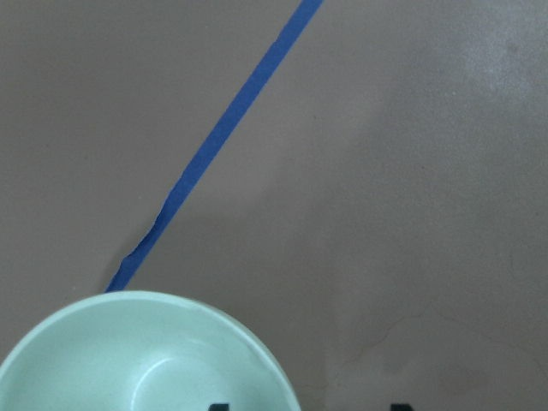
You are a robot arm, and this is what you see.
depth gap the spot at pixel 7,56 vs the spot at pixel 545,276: 4 cm.
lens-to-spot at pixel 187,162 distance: 21 cm.
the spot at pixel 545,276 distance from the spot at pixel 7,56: 31 cm.
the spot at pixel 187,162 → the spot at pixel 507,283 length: 17 cm.
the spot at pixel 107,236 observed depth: 21 cm.
